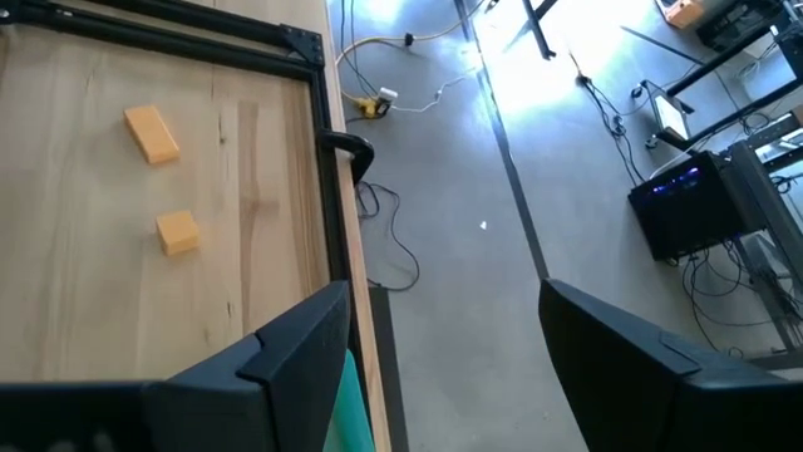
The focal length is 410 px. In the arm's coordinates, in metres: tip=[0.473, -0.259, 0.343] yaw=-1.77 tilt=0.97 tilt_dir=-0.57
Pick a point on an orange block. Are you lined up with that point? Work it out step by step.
Orange block: at (143, 119)
Going straight down, the gripper lands at: (244, 409)
Gap right in the image ≈ -0.159 m
Gap up in the image ≈ 0.266 m
Image right, in the arm's axes = (cos(yaw), sin(yaw)) = (cos(-1.77), sin(-1.77)) = (-0.198, -0.980)
Image up, in the arm's axes = (-sin(yaw), cos(yaw)) = (0.980, -0.198)
Move = gap right × image right + gap up × image up = -0.159 × (-0.198, -0.980) + 0.266 × (0.980, -0.198) = (0.292, 0.103) m
Target = tip + move = (0.473, -0.259) + (0.292, 0.103) = (0.765, -0.156) m
Length of the move = √(0.292² + 0.103²) = 0.310 m
Lined up (within 0.02 m)? 0.310 ≥ 0.02, so no
